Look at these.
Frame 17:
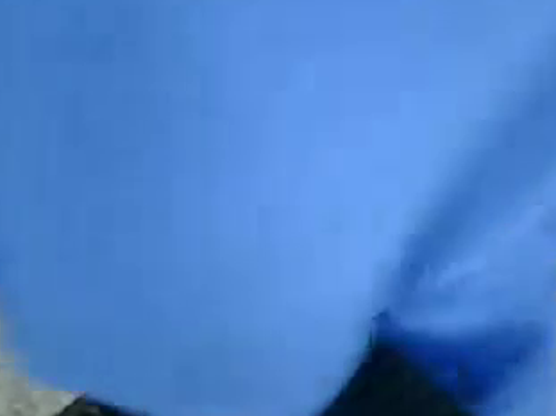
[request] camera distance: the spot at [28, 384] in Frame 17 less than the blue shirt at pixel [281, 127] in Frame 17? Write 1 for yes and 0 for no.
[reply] 0
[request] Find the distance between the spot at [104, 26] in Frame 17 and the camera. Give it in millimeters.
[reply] The camera is 99 mm from the spot at [104, 26] in Frame 17.
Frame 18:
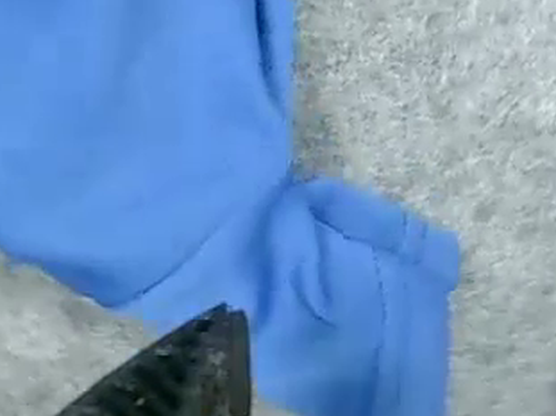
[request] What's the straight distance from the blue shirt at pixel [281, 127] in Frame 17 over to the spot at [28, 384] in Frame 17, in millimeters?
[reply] About 72 mm, straight-line.
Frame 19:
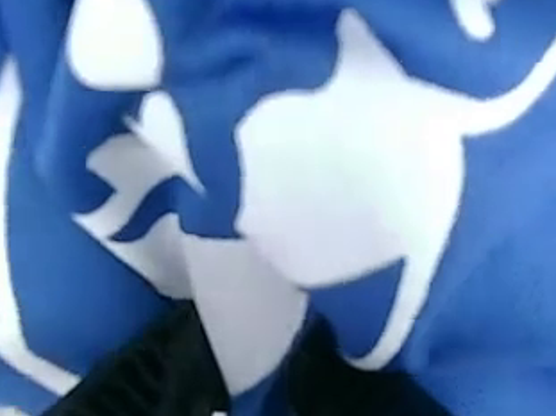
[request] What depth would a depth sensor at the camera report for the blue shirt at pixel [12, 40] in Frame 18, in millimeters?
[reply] Roughly 167 mm.
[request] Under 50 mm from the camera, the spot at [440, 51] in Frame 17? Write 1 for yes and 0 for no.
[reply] 0
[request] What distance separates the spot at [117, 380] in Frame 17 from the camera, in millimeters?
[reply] 116 mm from the camera.
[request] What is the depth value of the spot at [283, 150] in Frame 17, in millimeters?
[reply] 105 mm, roughly.
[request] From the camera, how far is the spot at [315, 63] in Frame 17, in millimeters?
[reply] 98 mm.
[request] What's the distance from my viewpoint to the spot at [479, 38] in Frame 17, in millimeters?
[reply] Roughly 95 mm.
